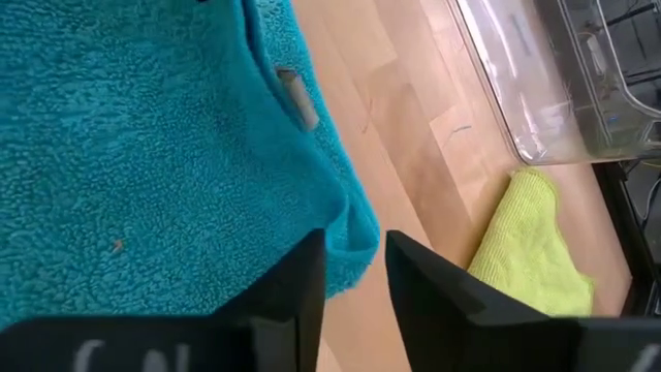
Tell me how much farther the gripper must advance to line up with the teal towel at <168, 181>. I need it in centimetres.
1.9 cm.
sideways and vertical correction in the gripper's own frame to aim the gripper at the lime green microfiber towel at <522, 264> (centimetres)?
Right 12.9 cm, down 8.3 cm.
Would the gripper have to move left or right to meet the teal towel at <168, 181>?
Left.
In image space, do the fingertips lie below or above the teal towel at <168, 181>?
Below.
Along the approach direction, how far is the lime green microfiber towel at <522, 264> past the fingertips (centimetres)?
11.3 cm.
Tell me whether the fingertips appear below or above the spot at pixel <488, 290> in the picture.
Above.
